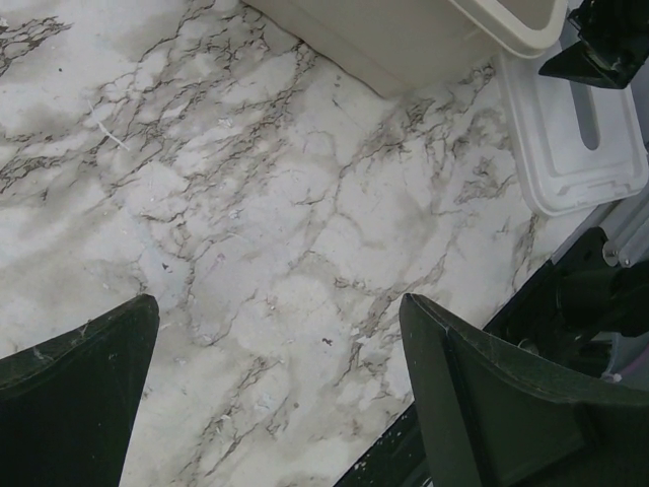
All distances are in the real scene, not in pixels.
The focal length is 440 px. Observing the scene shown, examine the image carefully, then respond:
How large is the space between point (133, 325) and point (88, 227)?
181 mm

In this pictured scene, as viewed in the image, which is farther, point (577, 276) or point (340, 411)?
point (577, 276)

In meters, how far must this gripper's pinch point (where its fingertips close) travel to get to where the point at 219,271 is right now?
0.17

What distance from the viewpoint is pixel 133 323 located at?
122 millimetres

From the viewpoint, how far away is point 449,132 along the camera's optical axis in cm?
42.9

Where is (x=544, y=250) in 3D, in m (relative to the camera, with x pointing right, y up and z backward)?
(0.233, -0.007, -0.477)

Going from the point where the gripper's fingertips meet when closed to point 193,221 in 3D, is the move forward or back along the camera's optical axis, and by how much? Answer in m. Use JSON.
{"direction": "forward", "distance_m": 0.155}

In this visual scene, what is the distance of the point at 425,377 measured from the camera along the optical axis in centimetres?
12.3

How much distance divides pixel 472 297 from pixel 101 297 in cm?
31.8

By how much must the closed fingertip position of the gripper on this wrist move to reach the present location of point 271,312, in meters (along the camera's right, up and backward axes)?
(-0.025, -0.031, -0.176)

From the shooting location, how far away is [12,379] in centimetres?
7.4

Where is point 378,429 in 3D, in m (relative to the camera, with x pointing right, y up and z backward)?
(0.044, -0.151, -0.357)

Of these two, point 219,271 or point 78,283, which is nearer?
point 78,283

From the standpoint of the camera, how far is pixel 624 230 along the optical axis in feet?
1.79

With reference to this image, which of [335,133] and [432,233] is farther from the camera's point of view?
[432,233]

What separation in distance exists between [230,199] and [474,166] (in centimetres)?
25.1

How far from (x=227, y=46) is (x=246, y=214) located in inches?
5.09

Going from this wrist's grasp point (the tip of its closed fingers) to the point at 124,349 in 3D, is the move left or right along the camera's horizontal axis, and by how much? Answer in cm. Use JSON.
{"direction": "left", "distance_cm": 3.9}

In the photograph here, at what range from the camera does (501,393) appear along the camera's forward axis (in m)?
0.08

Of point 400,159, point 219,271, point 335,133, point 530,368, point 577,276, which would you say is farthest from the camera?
point 577,276

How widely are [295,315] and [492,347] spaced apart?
0.804 feet

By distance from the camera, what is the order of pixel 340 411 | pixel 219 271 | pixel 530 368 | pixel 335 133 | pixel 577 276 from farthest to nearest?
pixel 577 276 > pixel 335 133 > pixel 340 411 > pixel 219 271 > pixel 530 368

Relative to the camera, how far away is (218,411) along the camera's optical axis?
29.8cm

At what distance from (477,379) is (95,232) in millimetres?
257

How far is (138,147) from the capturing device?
0.955 ft

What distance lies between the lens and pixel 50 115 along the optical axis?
267mm

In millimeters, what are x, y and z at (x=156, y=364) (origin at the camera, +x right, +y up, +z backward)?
(-111, -80, -282)
